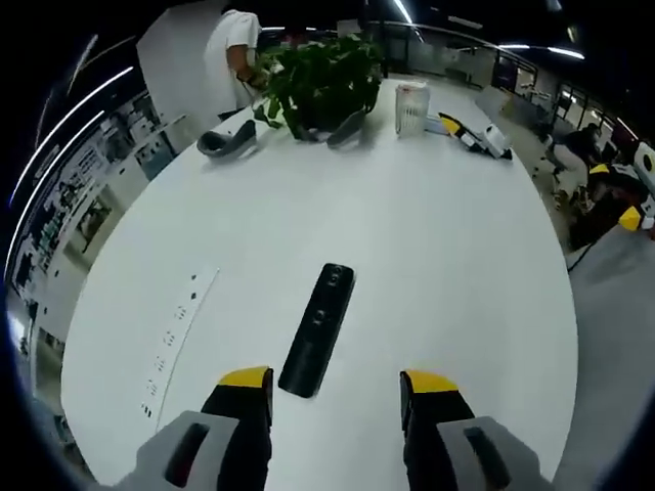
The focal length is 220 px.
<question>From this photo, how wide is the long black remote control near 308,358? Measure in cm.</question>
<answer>4.1 cm or so.</answer>
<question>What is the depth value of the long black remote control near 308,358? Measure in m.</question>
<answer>Close to 0.198 m.</answer>
